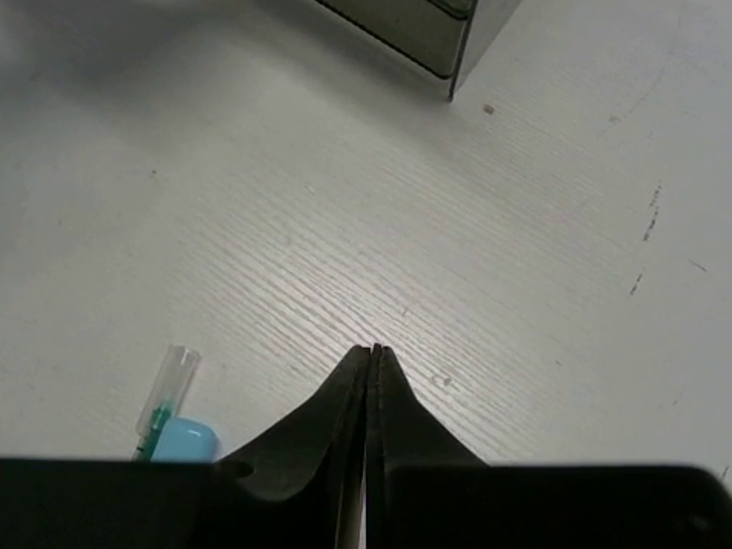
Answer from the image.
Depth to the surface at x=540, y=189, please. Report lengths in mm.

~329 millimetres

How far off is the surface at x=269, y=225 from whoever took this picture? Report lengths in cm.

~31.8 centimetres

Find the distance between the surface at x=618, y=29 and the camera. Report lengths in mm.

~365 millimetres

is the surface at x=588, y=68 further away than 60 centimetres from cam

no

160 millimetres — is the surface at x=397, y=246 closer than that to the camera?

no

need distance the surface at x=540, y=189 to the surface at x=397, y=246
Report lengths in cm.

~8.7 centimetres

